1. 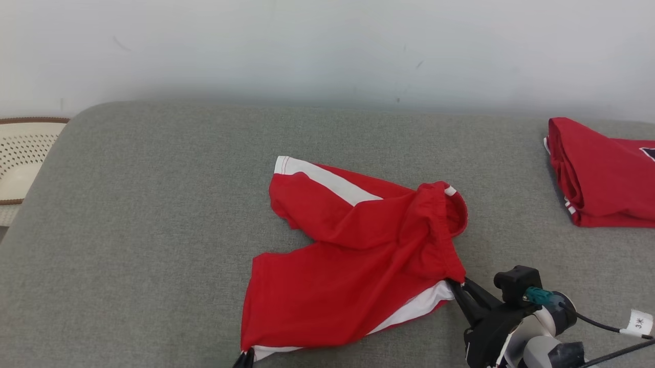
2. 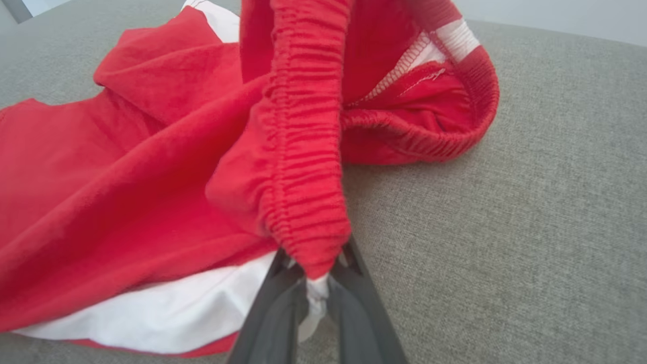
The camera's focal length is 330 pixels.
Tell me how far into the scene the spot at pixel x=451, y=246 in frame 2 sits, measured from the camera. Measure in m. 0.134
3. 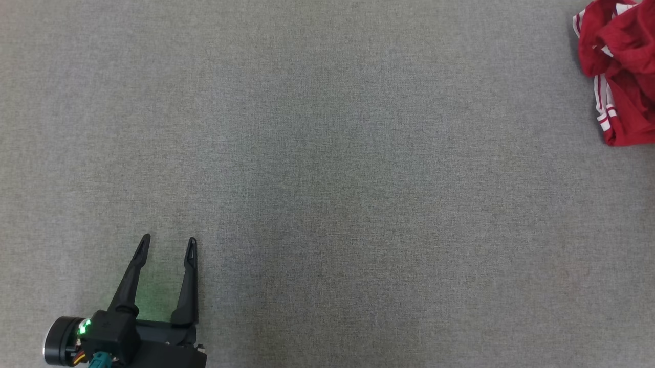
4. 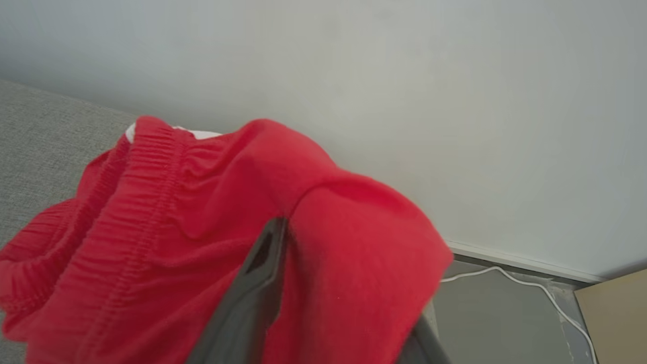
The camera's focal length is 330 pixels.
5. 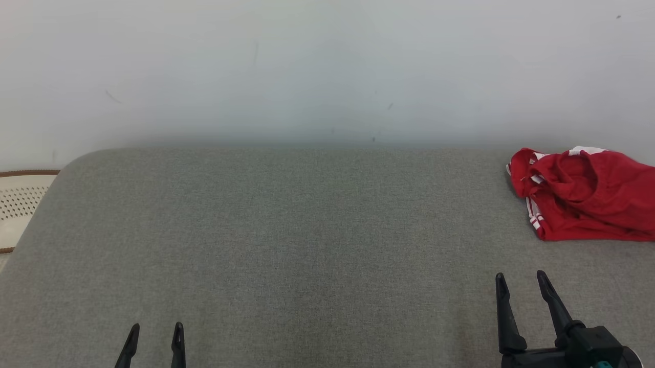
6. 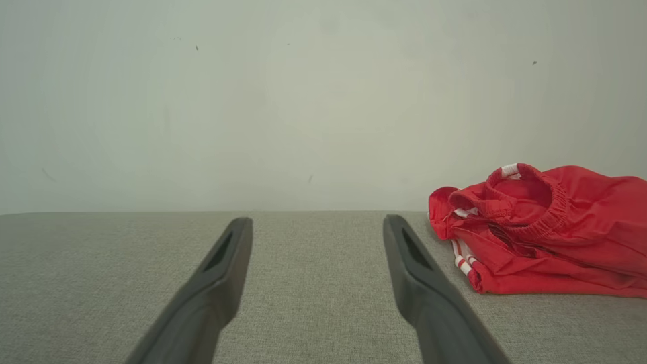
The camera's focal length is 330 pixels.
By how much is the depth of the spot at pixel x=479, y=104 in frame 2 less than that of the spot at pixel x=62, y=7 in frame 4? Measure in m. 0.183
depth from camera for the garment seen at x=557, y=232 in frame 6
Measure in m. 0.283
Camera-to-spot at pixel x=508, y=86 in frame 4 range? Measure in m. 0.398
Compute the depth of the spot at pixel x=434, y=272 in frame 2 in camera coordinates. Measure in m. 0.128
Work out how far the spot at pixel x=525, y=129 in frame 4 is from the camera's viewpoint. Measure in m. 0.450
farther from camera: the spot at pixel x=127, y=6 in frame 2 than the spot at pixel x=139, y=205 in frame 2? Yes
